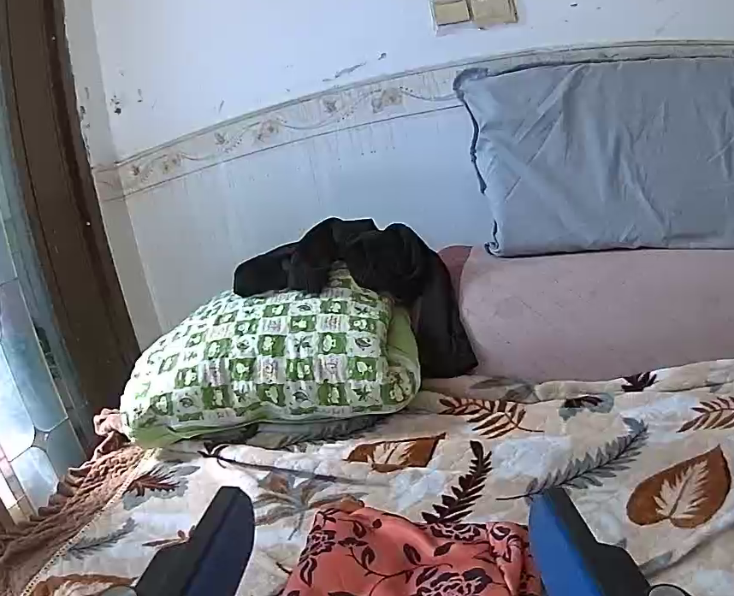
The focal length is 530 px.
**Question:** What's the camera's distance to the spot at (166, 40) in cm?
**Answer:** 119.8

**Question:** Looking at this photo, what's the depth of the spot at (11, 271) in cm?
**Answer:** 103.3

**Question:** Which is farther out, the spot at (661, 235) or the spot at (55, 61)?
**Answer:** spot at (55, 61)

**Question:** Figure out whether the spot at (354, 56) or the spot at (591, 342) is nearer the camera.
**Answer:** spot at (591, 342)

